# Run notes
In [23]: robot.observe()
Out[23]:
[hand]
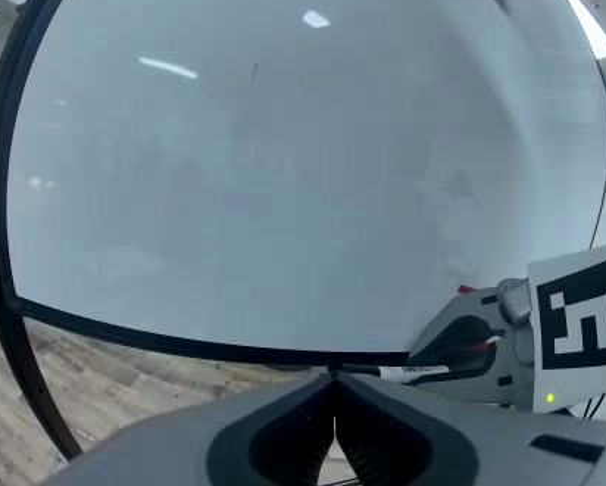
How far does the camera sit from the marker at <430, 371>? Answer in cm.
Depth: 18.0cm.
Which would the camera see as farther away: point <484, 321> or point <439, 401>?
Point <484, 321> is deeper.
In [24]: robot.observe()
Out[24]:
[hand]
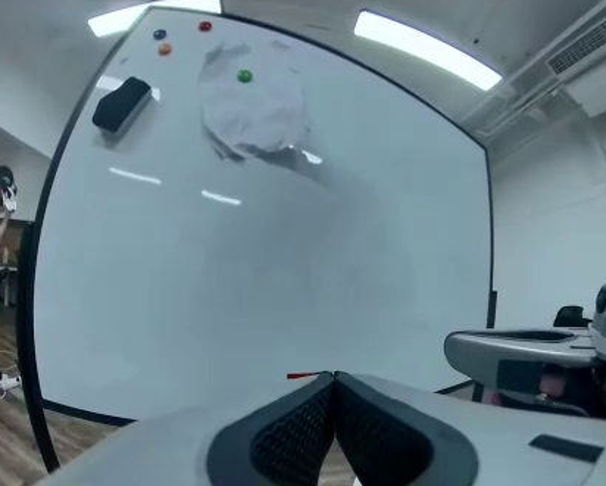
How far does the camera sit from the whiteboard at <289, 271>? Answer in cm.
Around 39.9cm.
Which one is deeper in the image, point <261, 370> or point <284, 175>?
Point <284, 175>, it's more distant.
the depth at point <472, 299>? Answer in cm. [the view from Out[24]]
Somewhere near 57.0cm.
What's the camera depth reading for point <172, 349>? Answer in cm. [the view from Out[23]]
About 16.8cm from the camera.
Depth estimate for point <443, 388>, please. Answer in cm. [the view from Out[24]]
Roughly 49.3cm.
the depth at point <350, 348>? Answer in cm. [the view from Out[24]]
41.7cm, roughly.
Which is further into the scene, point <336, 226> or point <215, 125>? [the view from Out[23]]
point <336, 226>
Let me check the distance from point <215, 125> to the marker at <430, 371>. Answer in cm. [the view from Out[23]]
My estimate is 28.3cm.
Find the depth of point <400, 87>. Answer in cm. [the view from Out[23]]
Roughly 15.9cm from the viewpoint.
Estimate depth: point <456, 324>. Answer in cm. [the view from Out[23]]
It's roughly 16.9cm from the lens.
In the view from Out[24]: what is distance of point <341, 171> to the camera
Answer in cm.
46.1cm.
